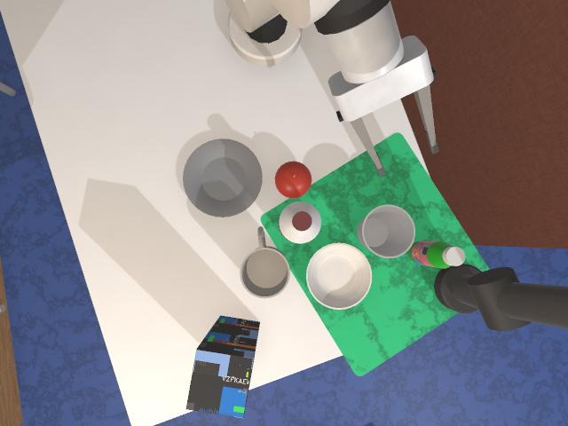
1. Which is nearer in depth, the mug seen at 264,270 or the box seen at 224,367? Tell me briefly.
Closer: the box
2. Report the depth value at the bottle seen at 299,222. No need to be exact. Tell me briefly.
The bottle seen at 299,222 sits about 547mm away.
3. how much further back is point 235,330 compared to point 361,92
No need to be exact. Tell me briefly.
181mm farther.
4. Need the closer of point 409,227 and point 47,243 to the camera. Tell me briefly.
point 409,227
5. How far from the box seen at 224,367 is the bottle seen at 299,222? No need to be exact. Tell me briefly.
It's about 228mm.
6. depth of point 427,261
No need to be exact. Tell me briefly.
Close to 618mm.
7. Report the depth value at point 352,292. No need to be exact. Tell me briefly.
The depth is 678mm.
